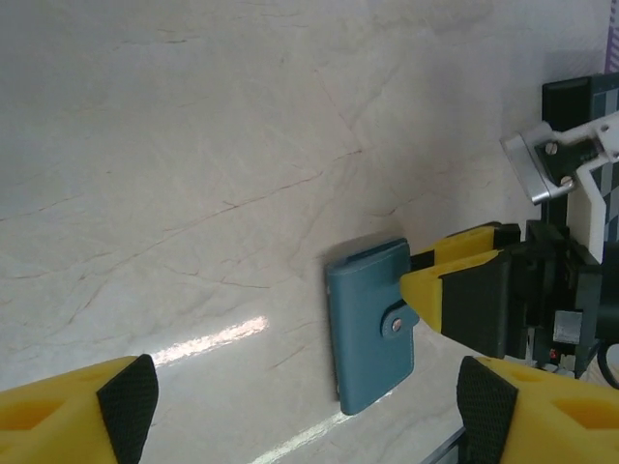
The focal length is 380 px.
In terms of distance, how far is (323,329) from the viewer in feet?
0.812

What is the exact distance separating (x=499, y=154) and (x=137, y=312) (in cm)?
34.4

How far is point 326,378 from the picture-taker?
0.836 feet

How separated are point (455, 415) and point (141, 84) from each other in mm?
392

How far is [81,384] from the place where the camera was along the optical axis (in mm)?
73

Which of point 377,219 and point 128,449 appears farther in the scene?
point 377,219

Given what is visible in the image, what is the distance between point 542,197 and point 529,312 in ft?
0.206

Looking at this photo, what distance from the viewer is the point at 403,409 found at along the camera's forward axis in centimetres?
31.7

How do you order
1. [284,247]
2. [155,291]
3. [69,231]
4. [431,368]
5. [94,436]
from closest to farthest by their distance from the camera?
[94,436] → [69,231] → [155,291] → [284,247] → [431,368]

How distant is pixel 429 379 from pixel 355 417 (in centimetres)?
9.4

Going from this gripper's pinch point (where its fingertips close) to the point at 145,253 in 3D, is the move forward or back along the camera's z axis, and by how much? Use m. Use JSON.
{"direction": "forward", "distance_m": 0.080}

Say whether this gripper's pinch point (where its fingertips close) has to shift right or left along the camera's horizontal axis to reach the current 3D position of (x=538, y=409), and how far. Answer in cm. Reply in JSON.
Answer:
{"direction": "right", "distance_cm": 3.9}

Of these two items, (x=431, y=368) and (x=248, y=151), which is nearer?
(x=248, y=151)

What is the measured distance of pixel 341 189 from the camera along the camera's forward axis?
242 millimetres

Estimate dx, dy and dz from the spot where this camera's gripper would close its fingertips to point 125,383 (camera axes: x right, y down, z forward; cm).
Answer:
(-3.8, -0.4, -1.5)

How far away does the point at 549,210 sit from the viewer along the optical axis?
16.86 inches

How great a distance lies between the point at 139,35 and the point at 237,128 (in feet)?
0.189

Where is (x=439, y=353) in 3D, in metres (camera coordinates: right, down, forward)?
(0.122, 0.108, 0.340)

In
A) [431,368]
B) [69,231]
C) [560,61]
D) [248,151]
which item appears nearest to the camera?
[69,231]

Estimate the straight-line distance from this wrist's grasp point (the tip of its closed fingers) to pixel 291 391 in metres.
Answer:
0.158

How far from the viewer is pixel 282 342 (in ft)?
0.748

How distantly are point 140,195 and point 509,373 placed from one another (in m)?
0.153

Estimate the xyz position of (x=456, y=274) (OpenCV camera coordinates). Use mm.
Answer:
(85, 23, 211)

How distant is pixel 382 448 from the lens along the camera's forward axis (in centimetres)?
30.6

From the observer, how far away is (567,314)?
7.31 inches

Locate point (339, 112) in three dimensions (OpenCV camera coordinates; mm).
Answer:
(22, -74, 232)

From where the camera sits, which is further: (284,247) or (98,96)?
(284,247)
